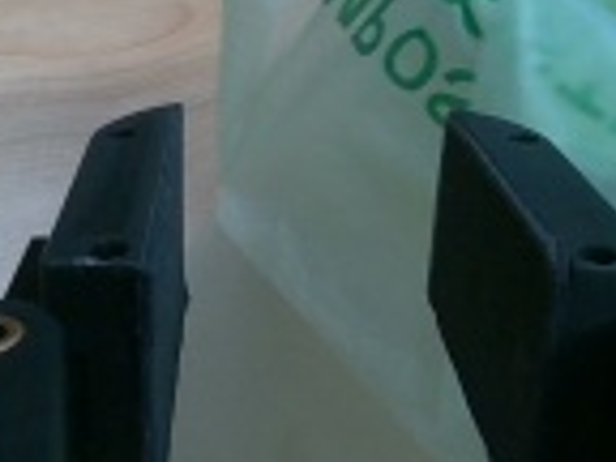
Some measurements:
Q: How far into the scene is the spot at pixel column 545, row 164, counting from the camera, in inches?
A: 3.6 in
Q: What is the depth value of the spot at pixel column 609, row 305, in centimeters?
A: 7.8 cm
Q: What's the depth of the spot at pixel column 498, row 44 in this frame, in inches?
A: 4.8 in
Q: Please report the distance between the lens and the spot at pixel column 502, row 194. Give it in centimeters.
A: 8.9 cm
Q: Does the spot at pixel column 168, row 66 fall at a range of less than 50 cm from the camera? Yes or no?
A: yes
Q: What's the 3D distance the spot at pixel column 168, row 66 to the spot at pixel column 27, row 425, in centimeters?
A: 25.6 cm
